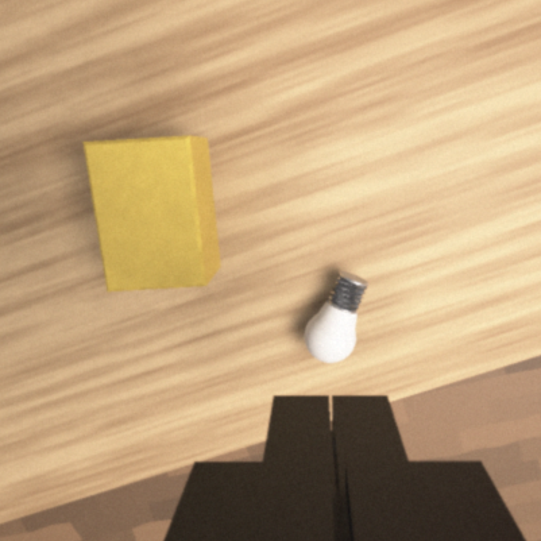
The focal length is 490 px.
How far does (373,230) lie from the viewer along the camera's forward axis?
21.1 centimetres

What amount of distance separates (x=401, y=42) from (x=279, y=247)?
9.8 cm

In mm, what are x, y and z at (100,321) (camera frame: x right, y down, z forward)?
(-77, 24, 231)

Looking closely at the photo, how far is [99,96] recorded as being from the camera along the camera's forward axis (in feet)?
0.677

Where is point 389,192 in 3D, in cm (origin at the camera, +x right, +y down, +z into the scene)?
(5.2, -3.4, 20.6)

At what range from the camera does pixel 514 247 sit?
208 mm

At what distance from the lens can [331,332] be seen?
202 mm

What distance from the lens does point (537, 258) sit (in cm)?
20.8

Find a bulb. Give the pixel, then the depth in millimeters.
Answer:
(336, 320), 202 millimeters

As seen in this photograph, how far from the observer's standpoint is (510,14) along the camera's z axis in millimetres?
186

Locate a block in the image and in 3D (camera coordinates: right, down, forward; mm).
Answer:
[154,212], at (-42, -21, 181)

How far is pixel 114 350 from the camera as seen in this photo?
0.234 m

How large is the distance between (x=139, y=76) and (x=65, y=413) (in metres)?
0.160

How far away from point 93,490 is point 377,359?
0.157 m

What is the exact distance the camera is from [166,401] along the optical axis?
0.782ft

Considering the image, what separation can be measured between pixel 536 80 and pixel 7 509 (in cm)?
32.1
